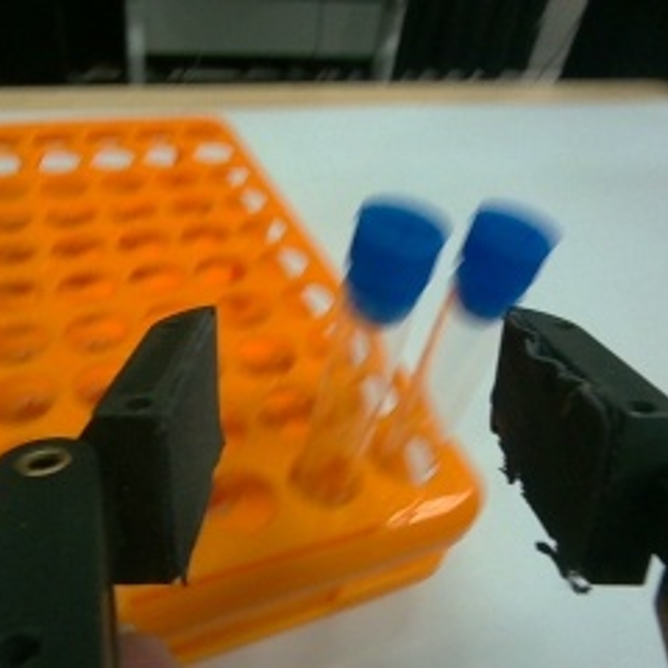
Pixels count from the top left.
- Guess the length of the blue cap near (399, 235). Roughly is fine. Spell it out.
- twenty-two millimetres
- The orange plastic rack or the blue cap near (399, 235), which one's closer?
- the blue cap
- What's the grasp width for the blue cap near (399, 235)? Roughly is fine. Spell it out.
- fifteen millimetres
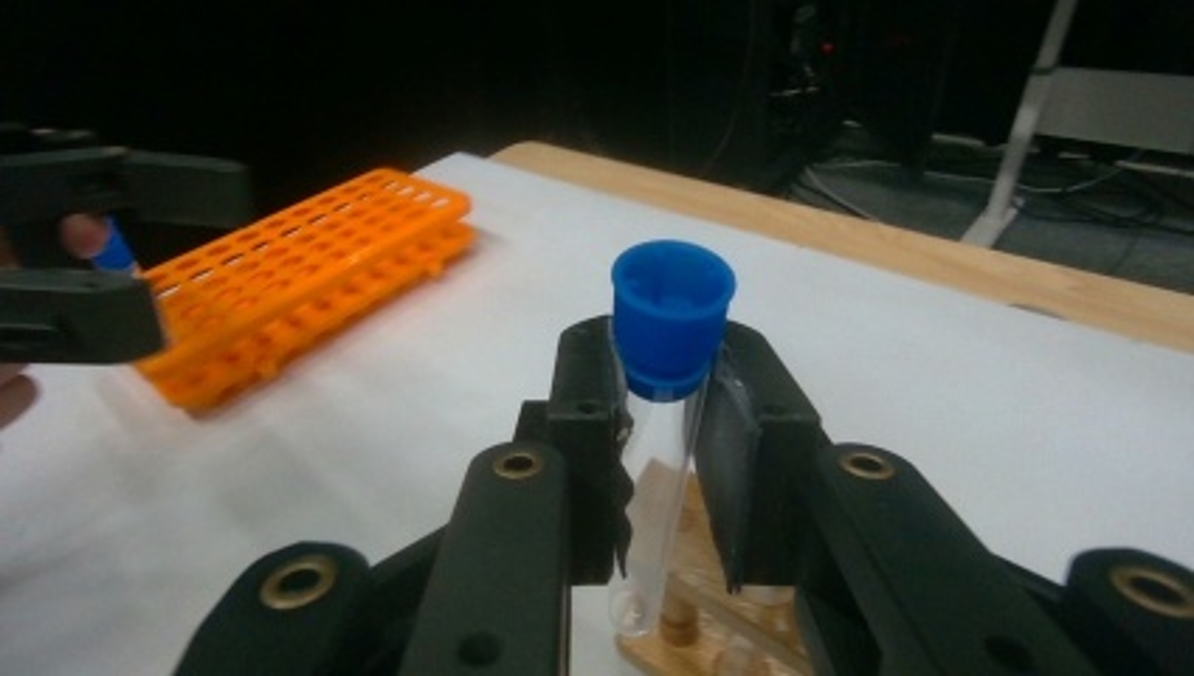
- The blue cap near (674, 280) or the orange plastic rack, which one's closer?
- the blue cap
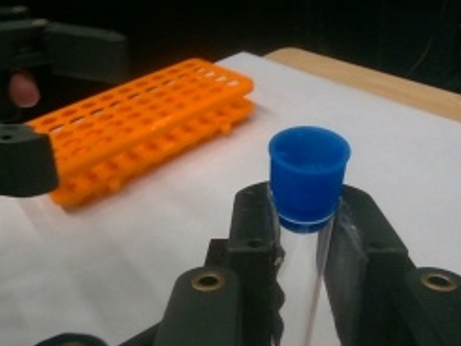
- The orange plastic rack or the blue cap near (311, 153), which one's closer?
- the blue cap
